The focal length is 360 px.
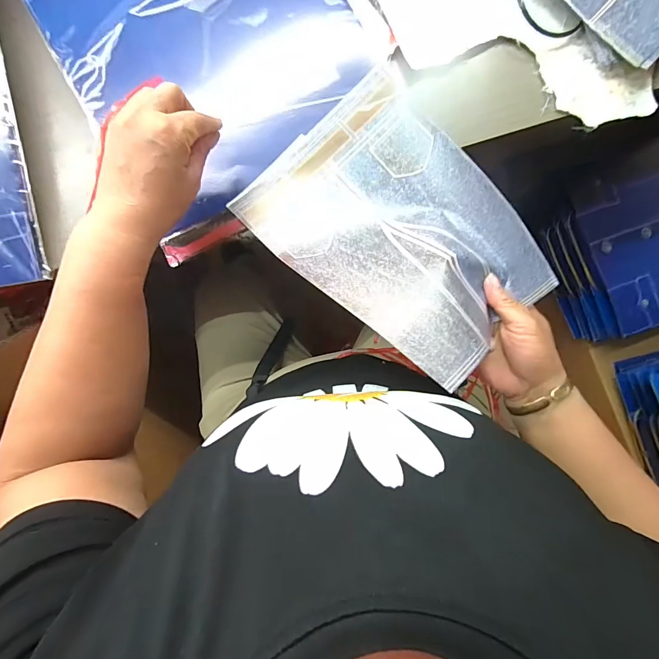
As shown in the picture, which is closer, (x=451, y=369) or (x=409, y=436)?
(x=409, y=436)

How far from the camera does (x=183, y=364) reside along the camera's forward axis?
66.7 centimetres

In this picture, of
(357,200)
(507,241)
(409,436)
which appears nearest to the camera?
(409,436)

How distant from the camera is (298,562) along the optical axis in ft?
0.541

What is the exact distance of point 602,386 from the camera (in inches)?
27.10

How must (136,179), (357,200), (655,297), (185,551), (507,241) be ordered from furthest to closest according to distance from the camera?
1. (655,297)
2. (357,200)
3. (507,241)
4. (136,179)
5. (185,551)

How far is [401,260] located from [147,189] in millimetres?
210

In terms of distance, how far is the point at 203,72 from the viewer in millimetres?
349

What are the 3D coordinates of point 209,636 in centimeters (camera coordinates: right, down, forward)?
(-4.9, 12.5, 14.5)

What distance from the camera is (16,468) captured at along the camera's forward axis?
0.865 feet

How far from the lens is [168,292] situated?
25.30 inches

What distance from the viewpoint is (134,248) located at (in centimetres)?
27.4

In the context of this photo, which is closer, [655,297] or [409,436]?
[409,436]

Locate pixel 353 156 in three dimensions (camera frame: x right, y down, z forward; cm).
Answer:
(2.4, -17.7, 36.7)

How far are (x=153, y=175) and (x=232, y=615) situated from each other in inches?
10.68

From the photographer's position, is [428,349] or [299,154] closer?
[428,349]

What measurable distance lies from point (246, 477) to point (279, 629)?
0.243 ft

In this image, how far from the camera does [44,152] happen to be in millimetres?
402

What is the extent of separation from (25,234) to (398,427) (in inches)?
16.89

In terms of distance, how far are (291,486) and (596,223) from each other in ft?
2.121

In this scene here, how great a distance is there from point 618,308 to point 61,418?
28.27 inches

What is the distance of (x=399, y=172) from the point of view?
0.365 metres

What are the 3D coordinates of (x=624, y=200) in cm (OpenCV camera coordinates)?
(48.9, -21.4, 59.3)
